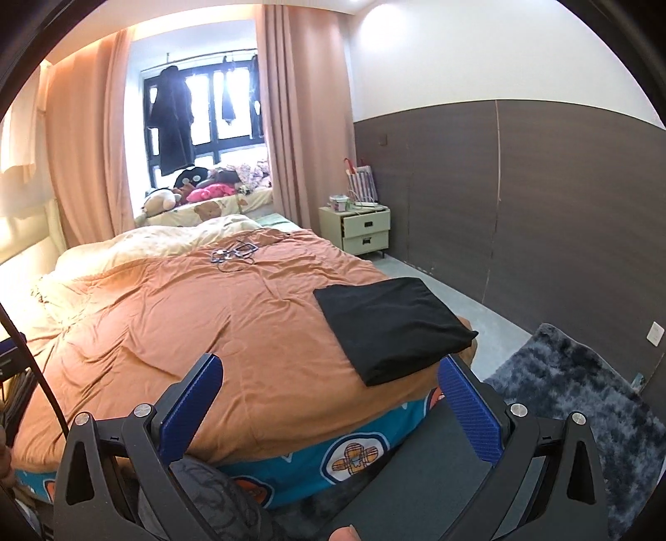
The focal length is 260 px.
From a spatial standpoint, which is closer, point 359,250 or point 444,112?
point 444,112

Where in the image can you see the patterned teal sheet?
(374,441)

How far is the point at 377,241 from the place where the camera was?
6.699 ft

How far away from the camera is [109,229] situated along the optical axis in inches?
52.89

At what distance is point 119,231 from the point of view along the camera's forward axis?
4.483 feet

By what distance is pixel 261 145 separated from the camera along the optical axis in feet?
7.238

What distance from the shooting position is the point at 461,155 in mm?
1333

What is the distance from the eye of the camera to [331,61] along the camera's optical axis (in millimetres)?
1732

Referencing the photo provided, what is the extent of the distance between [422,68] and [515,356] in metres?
1.852

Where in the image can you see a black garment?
[391, 328]

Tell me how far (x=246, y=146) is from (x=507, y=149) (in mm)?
2141

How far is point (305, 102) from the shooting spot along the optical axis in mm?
1747

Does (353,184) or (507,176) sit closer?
(507,176)

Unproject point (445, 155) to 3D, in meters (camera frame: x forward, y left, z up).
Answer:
(1.434, -0.738, 0.826)

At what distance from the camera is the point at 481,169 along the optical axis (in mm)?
1259

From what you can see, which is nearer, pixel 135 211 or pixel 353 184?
pixel 135 211

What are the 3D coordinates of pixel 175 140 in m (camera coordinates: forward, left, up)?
(1.684, 1.305, 1.205)

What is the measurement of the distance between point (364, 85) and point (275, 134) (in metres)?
0.885

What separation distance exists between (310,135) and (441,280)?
1.513 meters
